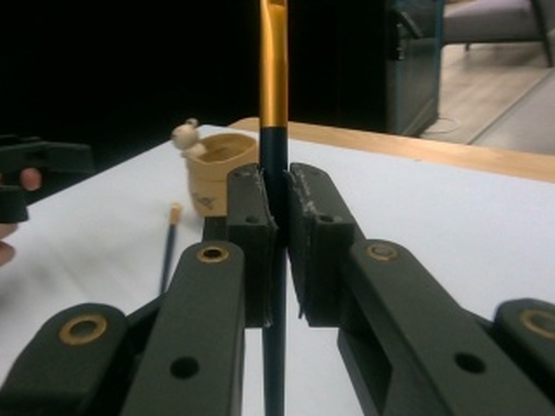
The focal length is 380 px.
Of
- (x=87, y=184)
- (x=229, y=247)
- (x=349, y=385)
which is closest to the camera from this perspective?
(x=229, y=247)

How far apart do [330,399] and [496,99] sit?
2.735 metres

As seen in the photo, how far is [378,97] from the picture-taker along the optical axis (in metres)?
1.582

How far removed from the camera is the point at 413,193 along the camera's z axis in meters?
0.384

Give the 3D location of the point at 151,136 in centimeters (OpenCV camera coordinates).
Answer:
(-42.8, -24.5, 125.2)

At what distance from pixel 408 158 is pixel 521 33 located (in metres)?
3.096

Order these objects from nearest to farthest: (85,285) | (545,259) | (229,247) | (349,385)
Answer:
(229,247) → (349,385) → (545,259) → (85,285)

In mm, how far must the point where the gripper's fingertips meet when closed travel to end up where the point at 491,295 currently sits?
213

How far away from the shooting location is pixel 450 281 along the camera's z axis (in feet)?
0.913

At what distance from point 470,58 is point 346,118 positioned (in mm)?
2502

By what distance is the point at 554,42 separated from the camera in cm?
329.4

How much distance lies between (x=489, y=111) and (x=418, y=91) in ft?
2.327

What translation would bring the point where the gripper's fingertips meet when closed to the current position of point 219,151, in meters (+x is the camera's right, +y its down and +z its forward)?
(-0.062, -0.067, 0.287)

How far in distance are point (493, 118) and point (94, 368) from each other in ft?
8.375

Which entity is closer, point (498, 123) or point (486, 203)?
point (486, 203)

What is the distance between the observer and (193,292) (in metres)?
0.063

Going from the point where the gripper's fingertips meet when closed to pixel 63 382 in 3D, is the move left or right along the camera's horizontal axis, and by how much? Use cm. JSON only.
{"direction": "left", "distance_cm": 2.8}

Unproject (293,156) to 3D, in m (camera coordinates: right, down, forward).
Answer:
(0.021, -0.068, 0.507)

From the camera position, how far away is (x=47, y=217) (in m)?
0.470

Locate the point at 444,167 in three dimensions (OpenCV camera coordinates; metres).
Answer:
(0.178, -0.044, 0.417)

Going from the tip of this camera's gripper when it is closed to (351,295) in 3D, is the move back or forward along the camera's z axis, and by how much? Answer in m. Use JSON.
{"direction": "back", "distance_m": 0.033}

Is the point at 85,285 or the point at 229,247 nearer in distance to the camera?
the point at 229,247

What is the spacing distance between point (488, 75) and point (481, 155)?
9.659 feet

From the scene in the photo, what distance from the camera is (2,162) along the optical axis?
0.283m

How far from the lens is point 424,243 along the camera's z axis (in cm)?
31.8

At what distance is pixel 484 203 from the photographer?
0.352 metres

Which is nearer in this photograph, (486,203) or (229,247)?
(229,247)
